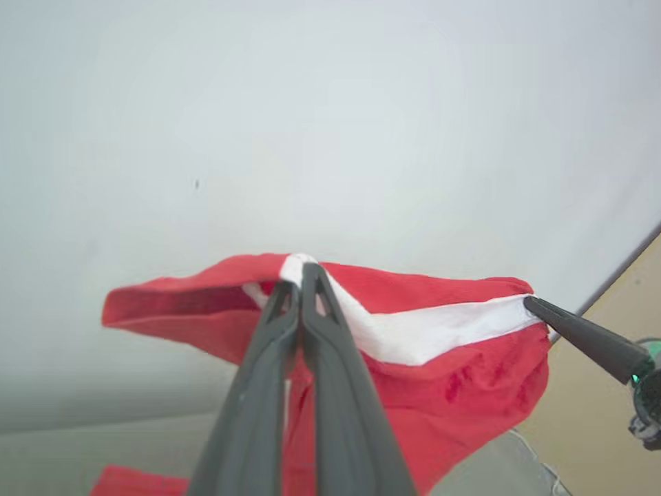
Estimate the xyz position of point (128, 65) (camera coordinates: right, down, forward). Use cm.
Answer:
(-16.5, -15.0, 25.3)

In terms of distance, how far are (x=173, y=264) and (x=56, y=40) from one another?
22.7 centimetres

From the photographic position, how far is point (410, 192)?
481 millimetres

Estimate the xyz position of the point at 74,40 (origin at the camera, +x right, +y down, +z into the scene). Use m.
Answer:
(-0.195, -0.159, 0.229)

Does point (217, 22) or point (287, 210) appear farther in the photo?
point (287, 210)

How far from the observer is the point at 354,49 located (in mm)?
340

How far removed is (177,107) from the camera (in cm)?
28.7

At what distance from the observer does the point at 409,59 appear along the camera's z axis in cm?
37.6

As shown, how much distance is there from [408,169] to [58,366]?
493 mm

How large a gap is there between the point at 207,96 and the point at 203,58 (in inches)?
1.23

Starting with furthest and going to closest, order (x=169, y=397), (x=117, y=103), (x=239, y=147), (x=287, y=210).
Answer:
(x=169, y=397) > (x=287, y=210) > (x=239, y=147) > (x=117, y=103)

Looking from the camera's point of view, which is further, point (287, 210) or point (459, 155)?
point (459, 155)

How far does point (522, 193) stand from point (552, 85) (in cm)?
17.4

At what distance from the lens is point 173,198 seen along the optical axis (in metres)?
0.327

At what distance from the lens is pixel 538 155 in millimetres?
574

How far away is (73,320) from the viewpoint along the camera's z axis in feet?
1.119

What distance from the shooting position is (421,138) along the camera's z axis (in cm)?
44.1

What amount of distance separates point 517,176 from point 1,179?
2.183ft

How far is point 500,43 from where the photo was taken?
16.70 inches

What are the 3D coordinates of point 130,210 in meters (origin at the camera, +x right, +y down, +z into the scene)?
(-0.196, -0.037, 0.312)

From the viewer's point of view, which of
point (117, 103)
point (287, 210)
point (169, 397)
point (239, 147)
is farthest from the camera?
point (169, 397)

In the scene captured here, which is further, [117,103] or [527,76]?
[527,76]

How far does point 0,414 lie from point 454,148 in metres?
0.666
